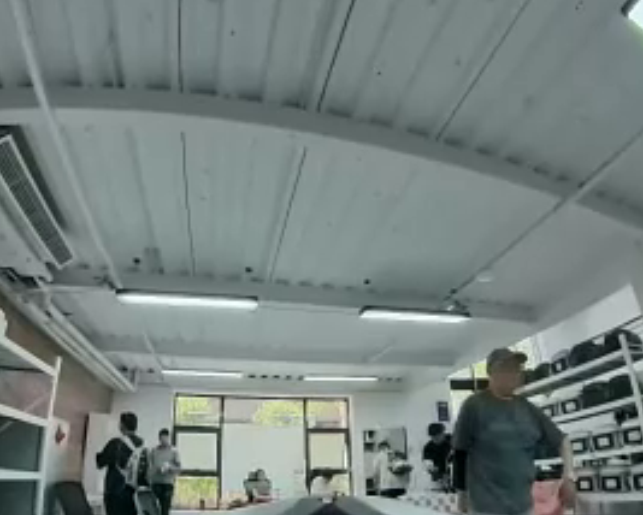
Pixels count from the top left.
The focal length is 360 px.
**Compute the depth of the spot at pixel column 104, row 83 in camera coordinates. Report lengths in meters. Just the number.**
1.623

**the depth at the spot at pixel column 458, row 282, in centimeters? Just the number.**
347.8

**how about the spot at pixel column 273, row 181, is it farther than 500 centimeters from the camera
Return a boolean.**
false

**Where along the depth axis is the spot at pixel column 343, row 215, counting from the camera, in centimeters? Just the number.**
261.2

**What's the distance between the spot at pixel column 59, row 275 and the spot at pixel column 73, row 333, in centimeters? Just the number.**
70.8

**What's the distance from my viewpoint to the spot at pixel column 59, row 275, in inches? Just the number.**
112.2

